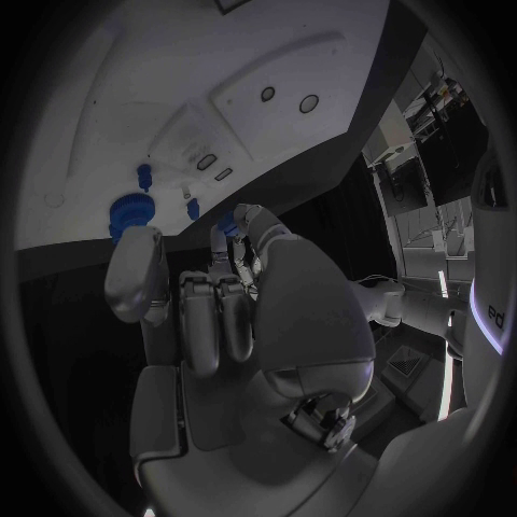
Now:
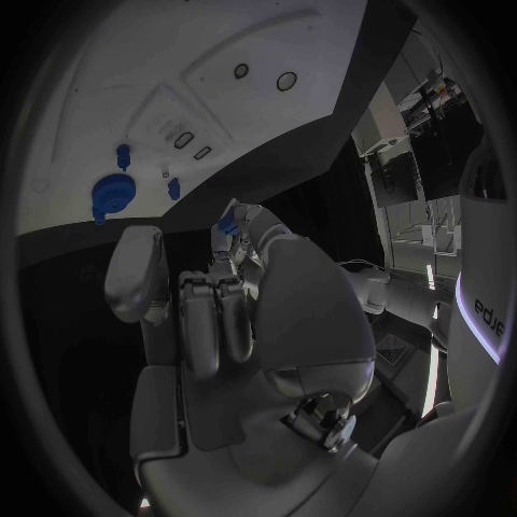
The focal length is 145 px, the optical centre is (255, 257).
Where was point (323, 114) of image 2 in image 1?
[338, 133]
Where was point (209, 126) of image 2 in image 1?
[232, 148]
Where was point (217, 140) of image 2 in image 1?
[238, 162]
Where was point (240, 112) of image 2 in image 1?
[263, 134]
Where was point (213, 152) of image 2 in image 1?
[234, 173]
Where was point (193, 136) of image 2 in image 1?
[216, 158]
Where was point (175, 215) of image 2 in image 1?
[191, 234]
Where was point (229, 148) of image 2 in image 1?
[249, 168]
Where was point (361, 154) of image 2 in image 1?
[369, 164]
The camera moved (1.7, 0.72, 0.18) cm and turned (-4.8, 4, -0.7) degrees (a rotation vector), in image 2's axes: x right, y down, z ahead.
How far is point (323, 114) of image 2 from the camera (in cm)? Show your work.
Match in image 1: (338, 133)
Lens distortion: too large to triangulate
Depth ≈ 17.4 cm
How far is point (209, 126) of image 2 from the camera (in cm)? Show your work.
Match in image 1: (232, 148)
Lens distortion: too large to triangulate
Depth ≈ 13.1 cm
